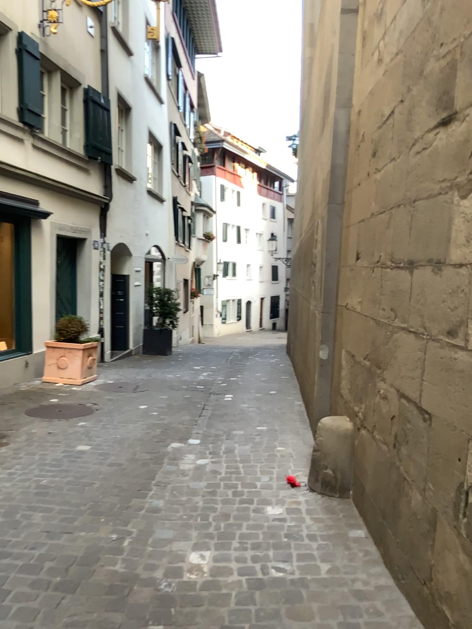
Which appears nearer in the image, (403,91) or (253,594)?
(253,594)

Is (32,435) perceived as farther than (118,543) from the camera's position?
Yes

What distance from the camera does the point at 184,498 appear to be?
10.6 feet

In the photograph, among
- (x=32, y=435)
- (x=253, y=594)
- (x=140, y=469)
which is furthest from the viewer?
(x=32, y=435)

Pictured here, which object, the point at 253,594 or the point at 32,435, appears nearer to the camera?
the point at 253,594

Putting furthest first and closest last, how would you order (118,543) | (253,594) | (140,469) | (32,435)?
(32,435)
(140,469)
(118,543)
(253,594)

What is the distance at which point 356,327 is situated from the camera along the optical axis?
11.6 feet

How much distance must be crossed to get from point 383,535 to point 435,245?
4.59 ft

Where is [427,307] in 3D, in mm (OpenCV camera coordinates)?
(791, -2, 2139)

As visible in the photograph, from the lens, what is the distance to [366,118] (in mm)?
3557

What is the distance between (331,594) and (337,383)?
2011 mm

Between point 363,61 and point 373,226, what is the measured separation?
1.41 metres

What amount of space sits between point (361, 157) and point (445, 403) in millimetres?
2227

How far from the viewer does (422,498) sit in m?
2.08

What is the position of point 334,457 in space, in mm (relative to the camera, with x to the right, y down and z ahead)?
(646, 973, 3389)

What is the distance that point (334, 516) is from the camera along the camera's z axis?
119 inches

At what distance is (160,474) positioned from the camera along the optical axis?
11.9 ft

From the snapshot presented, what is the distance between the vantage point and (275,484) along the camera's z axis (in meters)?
3.49

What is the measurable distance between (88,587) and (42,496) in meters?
1.07

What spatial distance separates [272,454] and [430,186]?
2597 millimetres

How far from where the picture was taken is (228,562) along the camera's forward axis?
2482mm

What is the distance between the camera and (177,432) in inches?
184

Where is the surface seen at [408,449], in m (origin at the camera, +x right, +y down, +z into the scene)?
(0.76, 0.62, 2.28)
